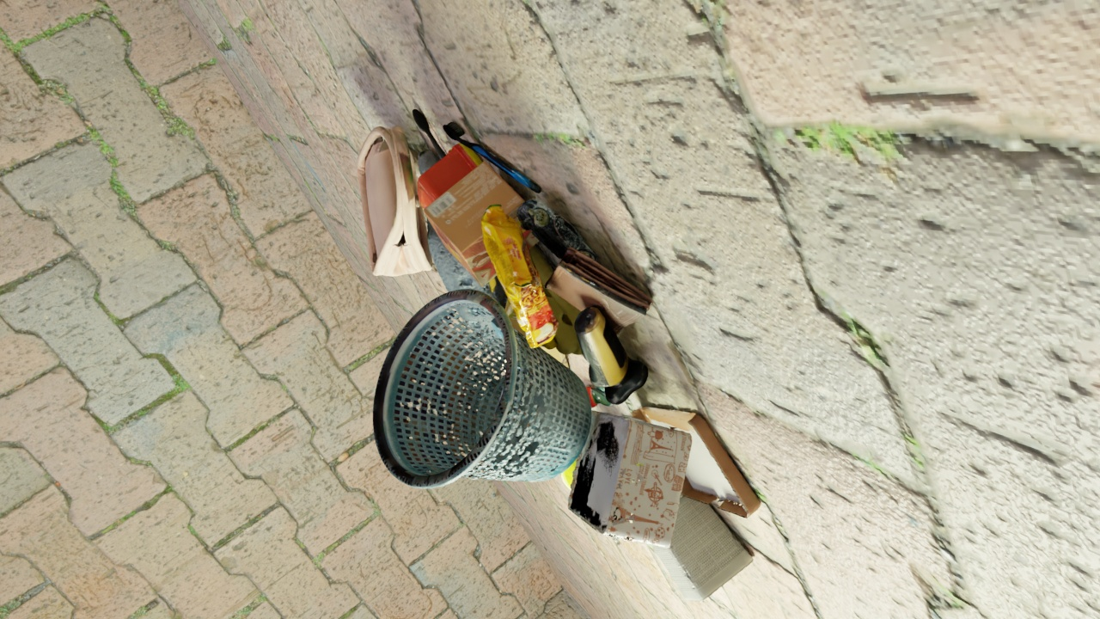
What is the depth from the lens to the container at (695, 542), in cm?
102.8
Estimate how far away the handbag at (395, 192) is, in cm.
110.5
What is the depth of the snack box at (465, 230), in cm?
91.4
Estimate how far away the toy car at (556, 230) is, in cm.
83.2
